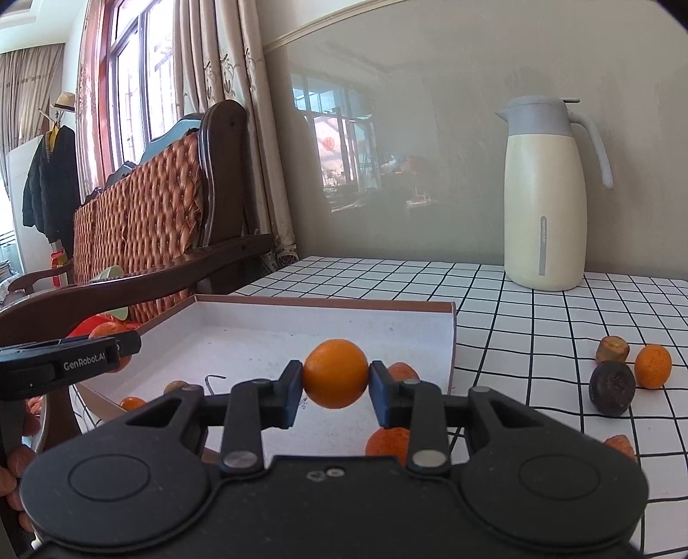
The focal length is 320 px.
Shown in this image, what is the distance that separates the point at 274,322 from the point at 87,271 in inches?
57.45

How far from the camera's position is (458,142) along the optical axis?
503mm

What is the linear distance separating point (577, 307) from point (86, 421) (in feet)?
1.940

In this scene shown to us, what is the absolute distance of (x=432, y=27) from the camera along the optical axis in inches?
16.98

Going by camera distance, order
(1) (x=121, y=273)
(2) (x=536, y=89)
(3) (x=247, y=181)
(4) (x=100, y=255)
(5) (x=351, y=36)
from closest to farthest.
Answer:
(2) (x=536, y=89)
(5) (x=351, y=36)
(3) (x=247, y=181)
(1) (x=121, y=273)
(4) (x=100, y=255)

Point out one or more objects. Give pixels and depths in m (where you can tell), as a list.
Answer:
- small orange mandarin [652, 367]
- brown stub [612, 349]
- black grid [538, 327]: 0.303 m

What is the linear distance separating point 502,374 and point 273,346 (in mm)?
237

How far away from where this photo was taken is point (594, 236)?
16.31 inches

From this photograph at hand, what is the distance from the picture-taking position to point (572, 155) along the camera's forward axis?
31.5 centimetres

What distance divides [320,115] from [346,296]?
426 millimetres

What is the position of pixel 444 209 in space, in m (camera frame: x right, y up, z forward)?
(0.201, 0.154, 0.564)

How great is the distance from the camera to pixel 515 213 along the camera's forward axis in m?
0.386

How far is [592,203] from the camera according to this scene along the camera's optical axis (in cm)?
39.9

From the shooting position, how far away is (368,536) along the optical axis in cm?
3.8

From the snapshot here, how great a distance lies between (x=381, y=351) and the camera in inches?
12.01

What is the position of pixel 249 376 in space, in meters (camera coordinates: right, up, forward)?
(-0.085, -0.081, 0.295)

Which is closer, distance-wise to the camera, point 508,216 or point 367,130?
point 508,216

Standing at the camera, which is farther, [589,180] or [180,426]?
[589,180]
